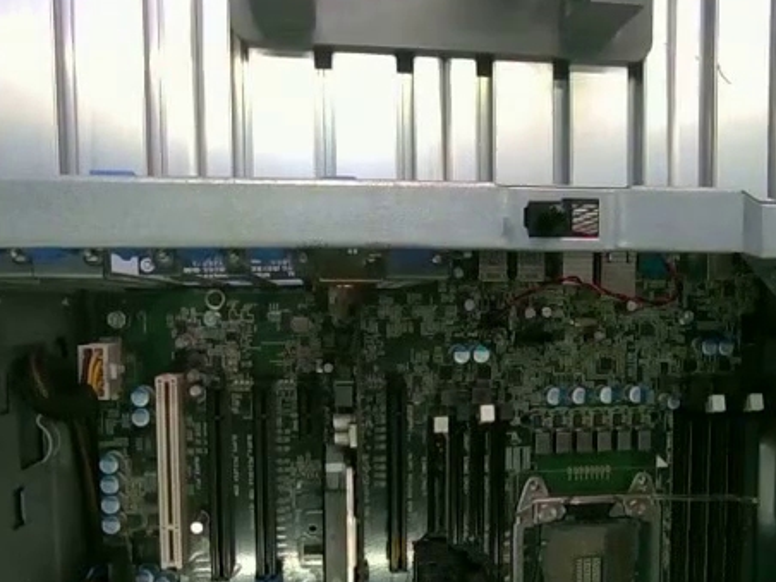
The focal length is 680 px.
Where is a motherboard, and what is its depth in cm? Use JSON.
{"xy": [340, 438], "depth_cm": 26.0}
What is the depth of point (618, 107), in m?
0.347
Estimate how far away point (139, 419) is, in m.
0.299
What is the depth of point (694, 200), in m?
0.176
